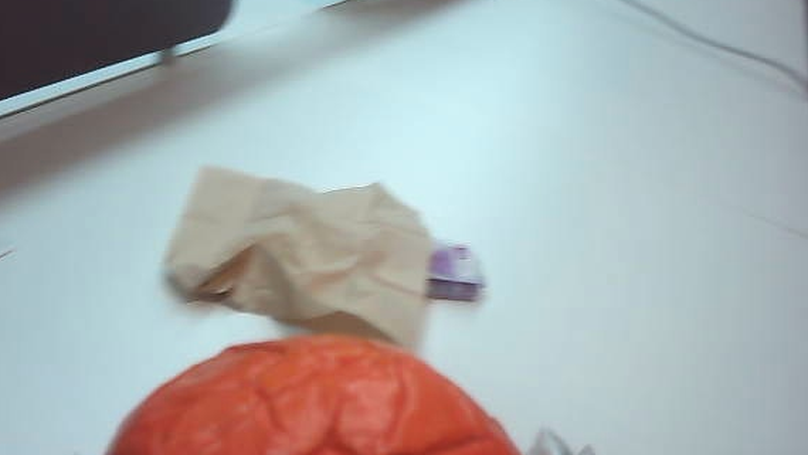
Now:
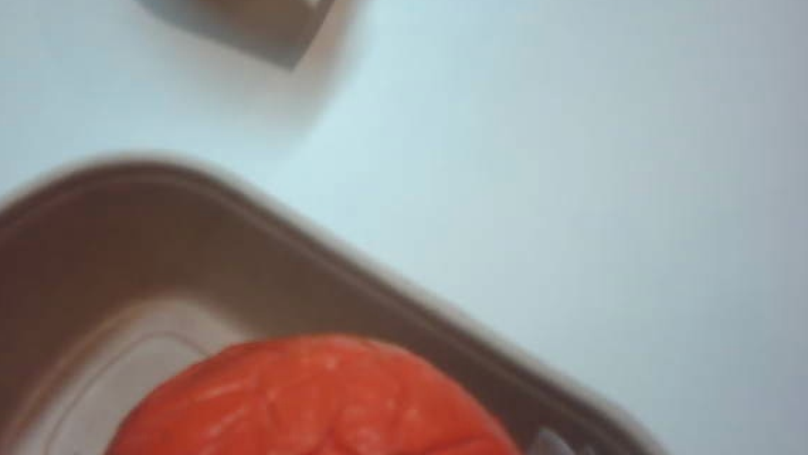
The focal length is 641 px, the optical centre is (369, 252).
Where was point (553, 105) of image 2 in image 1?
[553, 409]
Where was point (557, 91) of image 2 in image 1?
[554, 399]
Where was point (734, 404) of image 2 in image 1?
out of view
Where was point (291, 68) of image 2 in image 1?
hidden
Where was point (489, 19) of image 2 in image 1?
[504, 349]
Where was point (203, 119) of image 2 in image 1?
hidden
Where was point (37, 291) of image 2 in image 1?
out of view
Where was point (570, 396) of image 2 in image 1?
out of view
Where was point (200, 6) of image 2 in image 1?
hidden
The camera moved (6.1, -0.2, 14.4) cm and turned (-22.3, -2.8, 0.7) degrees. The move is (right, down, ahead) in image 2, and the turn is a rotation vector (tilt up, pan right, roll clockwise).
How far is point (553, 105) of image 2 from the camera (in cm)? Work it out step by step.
Same point in image 1: (553, 409)
Lens distortion: small
With the camera's turn undone = (553, 409) rotated by (22.3, 2.8, -0.7) degrees = (585, 154)
Disparity in y = 154 − 105 = 49 px
Pixels from centre = 154 − 252 = -98 px
Depth = (focal length × move down − pixels from centre × move ahead) / disparity = (641 × (-0.2) − (-98) × 14.4) / 49 = (-128.2 − (-1411.2)) / 49 = 1283 / 49 = 26.2 cm
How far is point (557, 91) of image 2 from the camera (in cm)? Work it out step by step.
Same point in image 1: (554, 399)
Lens distortion: small
With the camera's turn undone = (554, 399) rotated by (22.3, 2.8, -0.7) degrees = (587, 144)
Disparity in y = 144 − 91 = 53 px
Pixels from centre = 144 − 252 = -108 px
Depth = (focal length × move down − pixels from centre × move ahead) / disparity = (641 × (-0.2) − (-108) × 14.4) / 53 = (-128.2 − (-1555.2)) / 53 = 1427 / 53 = 26.9 cm
